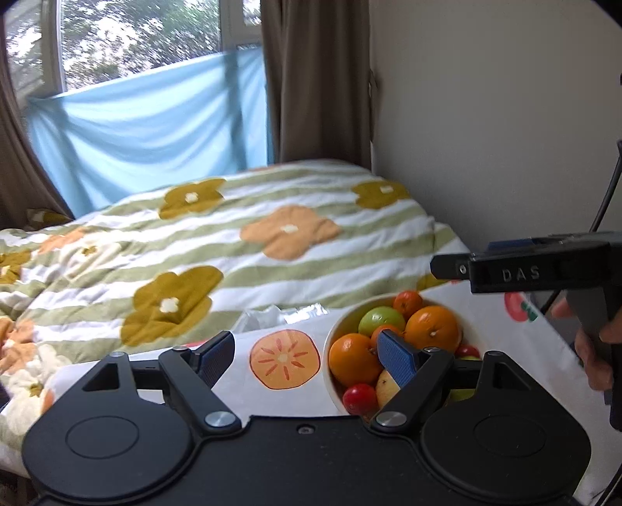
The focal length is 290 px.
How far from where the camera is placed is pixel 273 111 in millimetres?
1281

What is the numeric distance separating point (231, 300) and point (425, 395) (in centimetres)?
61.0

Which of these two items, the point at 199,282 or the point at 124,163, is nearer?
the point at 199,282

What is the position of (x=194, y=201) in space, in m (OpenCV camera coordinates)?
(-0.429, -0.262, 1.040)

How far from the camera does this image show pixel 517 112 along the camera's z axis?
59.0cm

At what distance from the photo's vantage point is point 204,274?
0.723 m

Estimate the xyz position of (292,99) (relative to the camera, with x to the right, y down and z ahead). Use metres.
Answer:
(-0.066, -0.802, 1.201)

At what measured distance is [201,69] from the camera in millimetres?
1104

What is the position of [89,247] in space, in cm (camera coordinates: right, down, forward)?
(-78.2, -8.2, 83.0)

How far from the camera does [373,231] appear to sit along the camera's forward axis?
85.6 centimetres

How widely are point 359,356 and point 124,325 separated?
24.30 inches

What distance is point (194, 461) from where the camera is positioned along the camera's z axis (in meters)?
0.047

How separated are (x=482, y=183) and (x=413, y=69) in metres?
0.557

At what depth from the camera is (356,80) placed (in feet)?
3.941

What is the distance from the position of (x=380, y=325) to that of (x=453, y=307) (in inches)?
6.35

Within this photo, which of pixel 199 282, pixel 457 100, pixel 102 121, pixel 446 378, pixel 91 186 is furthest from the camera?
pixel 91 186

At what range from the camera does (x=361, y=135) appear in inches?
53.68

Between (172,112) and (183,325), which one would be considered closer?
(183,325)

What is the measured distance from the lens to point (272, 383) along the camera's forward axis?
30.8 centimetres

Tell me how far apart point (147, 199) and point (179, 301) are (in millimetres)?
655

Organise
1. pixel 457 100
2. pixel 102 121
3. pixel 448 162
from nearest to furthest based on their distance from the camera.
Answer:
pixel 457 100
pixel 448 162
pixel 102 121

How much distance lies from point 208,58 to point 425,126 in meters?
1.065

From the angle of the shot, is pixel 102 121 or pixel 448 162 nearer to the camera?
pixel 448 162
